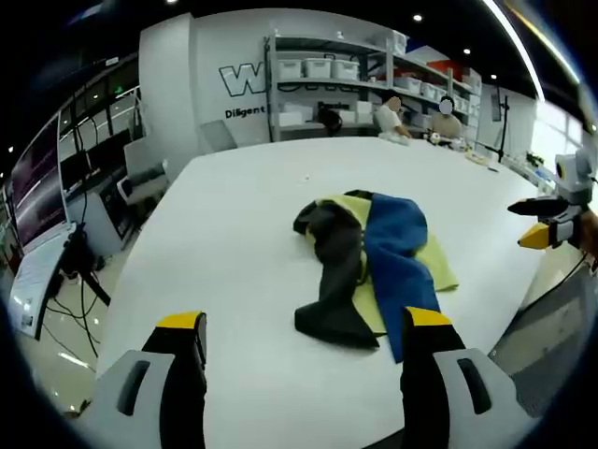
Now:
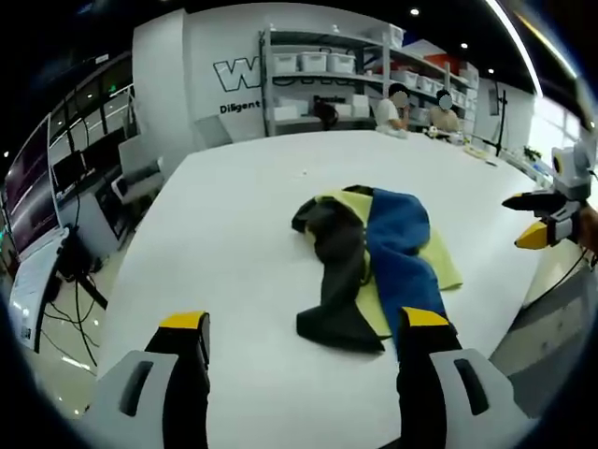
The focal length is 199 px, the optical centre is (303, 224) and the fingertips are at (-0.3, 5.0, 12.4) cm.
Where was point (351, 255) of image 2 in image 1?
[348, 255]
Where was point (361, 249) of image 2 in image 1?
[358, 250]
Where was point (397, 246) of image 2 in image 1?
[394, 248]
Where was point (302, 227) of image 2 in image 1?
[303, 229]
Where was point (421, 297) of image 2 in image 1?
[417, 298]
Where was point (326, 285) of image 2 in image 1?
[324, 284]
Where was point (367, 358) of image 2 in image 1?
[362, 354]
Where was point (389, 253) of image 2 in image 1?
[386, 255]
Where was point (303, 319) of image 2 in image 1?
[301, 315]
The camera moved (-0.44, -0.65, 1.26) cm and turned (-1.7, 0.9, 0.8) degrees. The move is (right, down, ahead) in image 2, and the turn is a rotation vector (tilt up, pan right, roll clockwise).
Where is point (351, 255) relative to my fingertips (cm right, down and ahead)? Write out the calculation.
Match in image 1: (348, 255)
Lens distortion: small
With the camera's turn undone = (348, 255) rotated by (1.7, -0.9, -0.8) degrees = (345, 248)
Shift in y = 248 - 255 = -7 px, too small to triangulate
Depth by eye ≈ 24.7 cm
Right of the camera ≈ 6.1 cm
Down from the camera ≈ 3.9 cm
Offset = (right, down, depth) - fingertips = (6.1, 3.9, 24.7) - (-0.3, 5.0, 12.4) = (6.4, -1.1, 12.3) cm
If I closed now, would that point be between the fingertips? no
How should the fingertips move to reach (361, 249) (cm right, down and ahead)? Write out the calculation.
Match in image 1: (358, 250)
Lens distortion: small
With the camera's turn undone = (358, 250) rotated by (1.7, -0.9, -0.8) degrees = (355, 243)
Shift in x = 355 - 361 = -6 px, too small to triangulate
Depth by eye ≈ 24.8 cm
Right of the camera ≈ 7.5 cm
Down from the camera ≈ 3.2 cm
Offset = (right, down, depth) - fingertips = (7.5, 3.2, 24.8) - (-0.3, 5.0, 12.4) = (7.8, -1.8, 12.4) cm
If I closed now, would that point be between the fingertips? no
